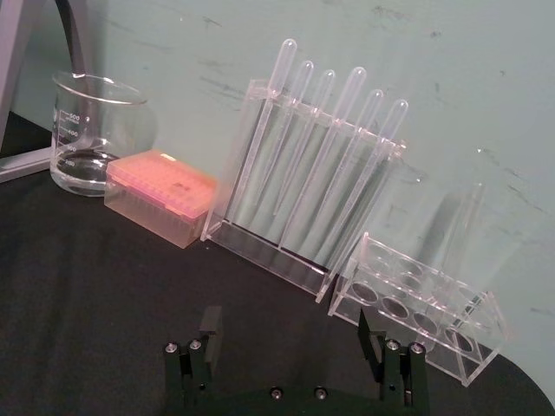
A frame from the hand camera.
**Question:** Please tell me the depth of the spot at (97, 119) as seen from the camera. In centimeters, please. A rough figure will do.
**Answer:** Depth: 35 cm.

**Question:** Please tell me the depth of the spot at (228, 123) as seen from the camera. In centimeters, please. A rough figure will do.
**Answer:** Depth: 41 cm.

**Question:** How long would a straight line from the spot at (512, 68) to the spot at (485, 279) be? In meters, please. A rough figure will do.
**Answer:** Around 0.22 m.

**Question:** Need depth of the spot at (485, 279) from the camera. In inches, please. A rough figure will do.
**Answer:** Estimated at 15 in.

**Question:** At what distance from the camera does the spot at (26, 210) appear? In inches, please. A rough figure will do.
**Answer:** I'd estimate 13 in.

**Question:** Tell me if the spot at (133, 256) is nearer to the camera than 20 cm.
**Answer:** no

